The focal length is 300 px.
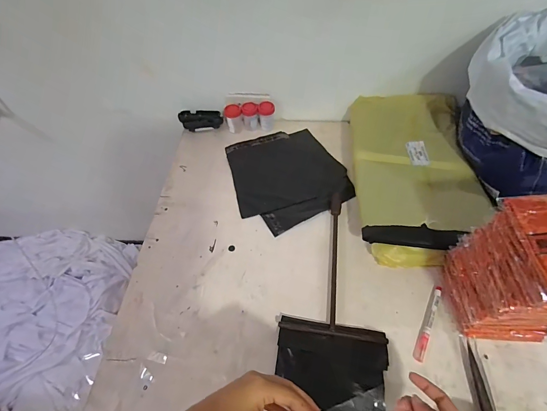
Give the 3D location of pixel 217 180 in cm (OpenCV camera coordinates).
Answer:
(-13.7, -6.0, 72.3)

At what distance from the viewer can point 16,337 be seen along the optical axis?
3.840 ft

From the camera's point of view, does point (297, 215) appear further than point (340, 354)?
Yes

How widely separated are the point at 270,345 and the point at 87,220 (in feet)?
4.923

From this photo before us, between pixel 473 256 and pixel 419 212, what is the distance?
12.6 centimetres

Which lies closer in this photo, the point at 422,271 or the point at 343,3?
the point at 422,271

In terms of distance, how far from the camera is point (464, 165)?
637mm

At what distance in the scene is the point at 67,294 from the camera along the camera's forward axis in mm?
1281

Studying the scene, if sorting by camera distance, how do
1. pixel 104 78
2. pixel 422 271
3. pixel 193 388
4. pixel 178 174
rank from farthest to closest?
1. pixel 104 78
2. pixel 178 174
3. pixel 422 271
4. pixel 193 388

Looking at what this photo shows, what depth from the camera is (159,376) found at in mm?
482

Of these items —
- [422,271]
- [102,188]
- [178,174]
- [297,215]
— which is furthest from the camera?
[102,188]

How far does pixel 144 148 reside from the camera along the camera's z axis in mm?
1705

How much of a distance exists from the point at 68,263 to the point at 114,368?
3.896ft

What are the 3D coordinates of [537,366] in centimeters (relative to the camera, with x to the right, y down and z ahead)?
(42.5, 25.8, 47.5)

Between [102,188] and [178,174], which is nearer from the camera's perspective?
[178,174]

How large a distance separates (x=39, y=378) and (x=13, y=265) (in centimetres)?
60.3

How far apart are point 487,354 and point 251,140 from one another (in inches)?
26.33

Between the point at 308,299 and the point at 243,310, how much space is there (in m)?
0.121

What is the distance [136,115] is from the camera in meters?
1.580

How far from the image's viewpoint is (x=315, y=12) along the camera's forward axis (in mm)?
711

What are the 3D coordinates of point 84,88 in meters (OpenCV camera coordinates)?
(-0.795, -0.492, 1.245)

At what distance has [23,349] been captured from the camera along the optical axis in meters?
1.147

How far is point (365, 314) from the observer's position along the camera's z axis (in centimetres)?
52.7
